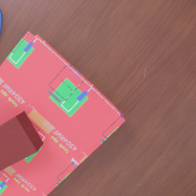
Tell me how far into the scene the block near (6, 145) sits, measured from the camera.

Close to 187 millimetres.

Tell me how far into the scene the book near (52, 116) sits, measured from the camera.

Close to 205 millimetres.

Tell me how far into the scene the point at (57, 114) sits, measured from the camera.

Close to 204 millimetres.

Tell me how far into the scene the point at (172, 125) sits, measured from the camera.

Close to 232 millimetres.

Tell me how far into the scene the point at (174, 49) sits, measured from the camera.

Close to 219 millimetres.

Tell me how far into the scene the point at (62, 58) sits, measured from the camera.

Close to 223 millimetres.

